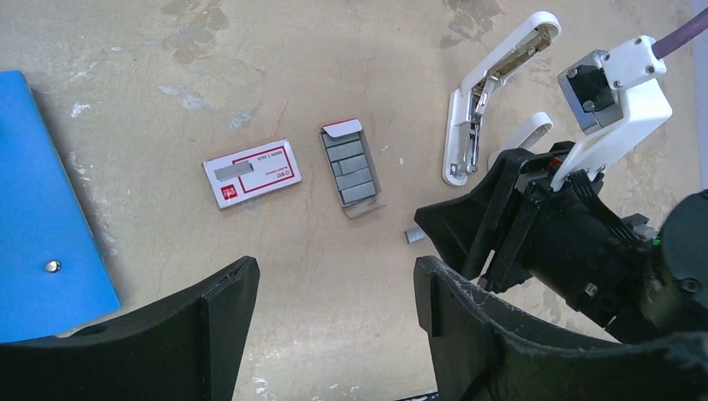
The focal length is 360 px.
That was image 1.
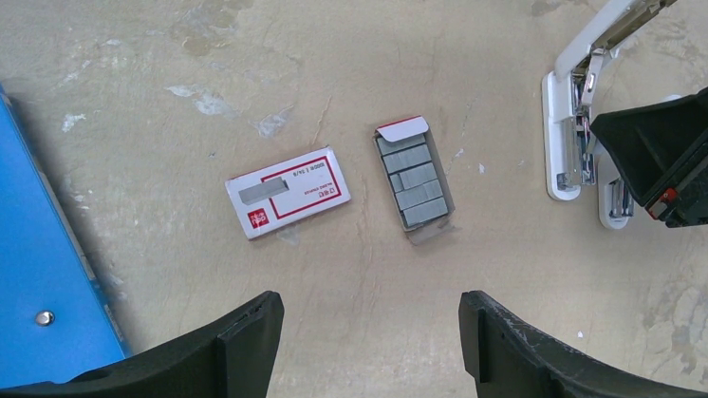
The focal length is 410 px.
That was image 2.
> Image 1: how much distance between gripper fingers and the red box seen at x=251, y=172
15.9 cm
